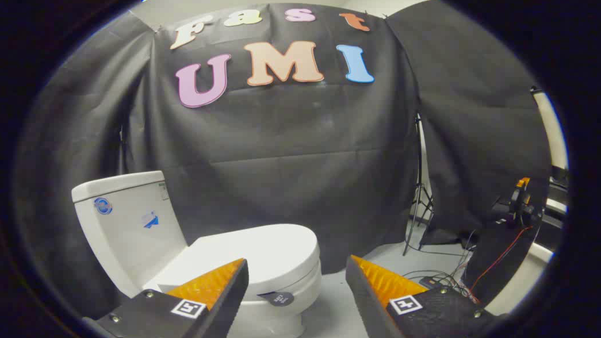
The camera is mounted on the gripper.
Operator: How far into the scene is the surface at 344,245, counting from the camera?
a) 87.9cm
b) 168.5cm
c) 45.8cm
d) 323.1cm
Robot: a
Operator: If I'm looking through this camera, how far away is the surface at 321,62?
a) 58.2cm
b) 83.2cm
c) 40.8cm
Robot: b
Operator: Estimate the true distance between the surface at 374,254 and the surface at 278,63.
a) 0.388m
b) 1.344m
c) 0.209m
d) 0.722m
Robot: b
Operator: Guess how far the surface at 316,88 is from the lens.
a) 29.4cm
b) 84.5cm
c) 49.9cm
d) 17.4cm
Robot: b
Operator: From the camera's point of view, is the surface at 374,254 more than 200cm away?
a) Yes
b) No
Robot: b
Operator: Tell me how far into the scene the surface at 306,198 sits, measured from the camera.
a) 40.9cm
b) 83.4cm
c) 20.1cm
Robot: b
